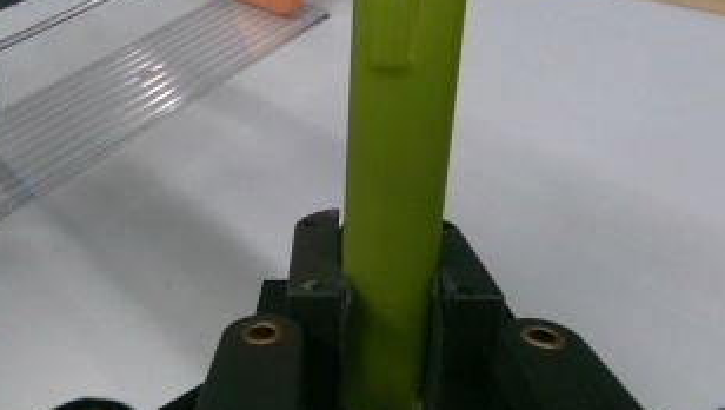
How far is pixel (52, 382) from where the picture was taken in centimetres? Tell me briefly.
About 17.6 centimetres.

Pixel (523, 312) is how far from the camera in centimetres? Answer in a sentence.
I'd say 18.7 centimetres.

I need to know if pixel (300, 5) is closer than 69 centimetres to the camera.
Yes.

